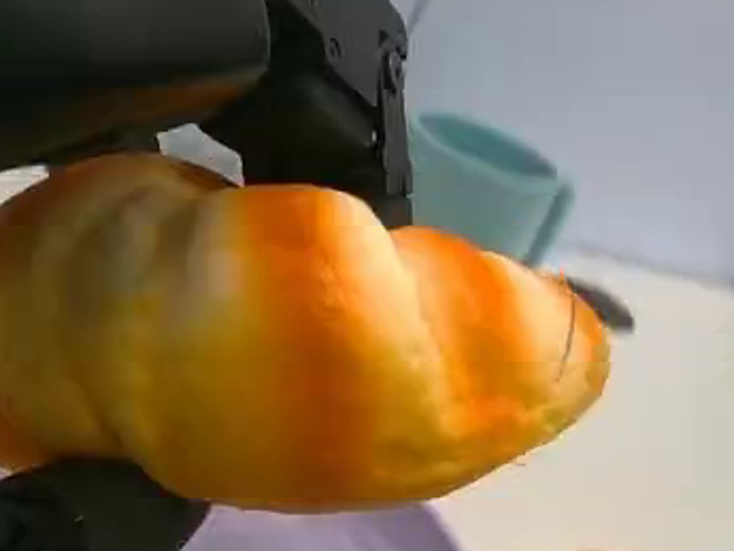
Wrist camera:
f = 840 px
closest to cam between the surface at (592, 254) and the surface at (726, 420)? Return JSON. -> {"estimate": "surface at (726, 420)"}
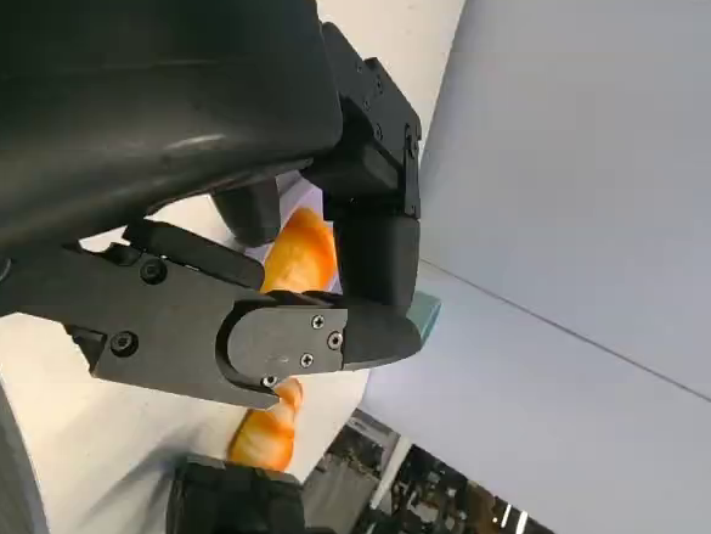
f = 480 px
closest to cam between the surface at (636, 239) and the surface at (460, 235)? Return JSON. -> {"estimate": "surface at (636, 239)"}
